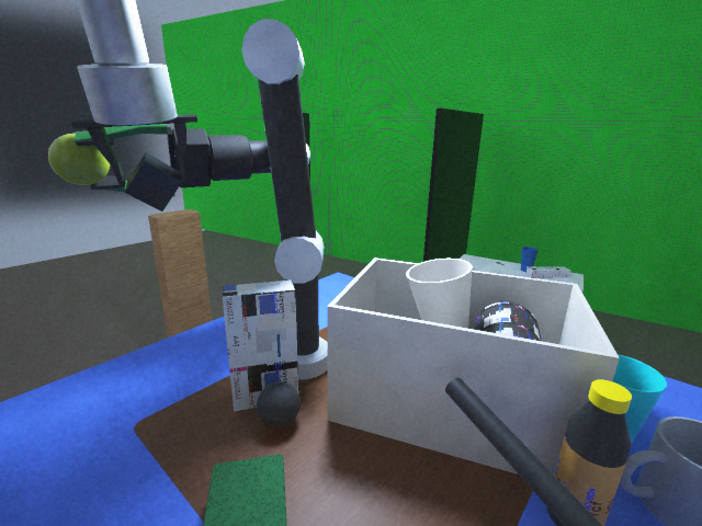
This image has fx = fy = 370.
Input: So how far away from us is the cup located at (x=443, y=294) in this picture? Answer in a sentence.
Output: The range from the camera to the cup located at (x=443, y=294) is 0.471 metres.
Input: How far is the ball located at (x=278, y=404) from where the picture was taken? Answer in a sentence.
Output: The ball located at (x=278, y=404) lies at roughly 0.463 metres from the camera.
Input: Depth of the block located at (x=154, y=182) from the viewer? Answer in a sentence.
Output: The camera is separated from the block located at (x=154, y=182) by 0.422 metres.
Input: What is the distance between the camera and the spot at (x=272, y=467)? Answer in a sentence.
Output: The photo places the spot at (x=272, y=467) at a depth of 0.387 metres.
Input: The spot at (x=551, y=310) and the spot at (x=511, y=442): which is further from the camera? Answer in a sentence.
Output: Between the spot at (x=551, y=310) and the spot at (x=511, y=442), the more distant from the lens is the spot at (x=551, y=310).
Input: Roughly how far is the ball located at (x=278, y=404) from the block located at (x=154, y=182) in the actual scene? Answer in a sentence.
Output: Between the ball located at (x=278, y=404) and the block located at (x=154, y=182), the distance is 0.301 metres.
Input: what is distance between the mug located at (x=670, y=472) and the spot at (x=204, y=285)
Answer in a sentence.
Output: In the real scene, the mug located at (x=670, y=472) and the spot at (x=204, y=285) are separated by 1.687 metres, point to point.
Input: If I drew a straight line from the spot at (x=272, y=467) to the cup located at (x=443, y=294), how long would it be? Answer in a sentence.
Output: The 3D distance between the spot at (x=272, y=467) and the cup located at (x=443, y=294) comes to 0.276 metres.
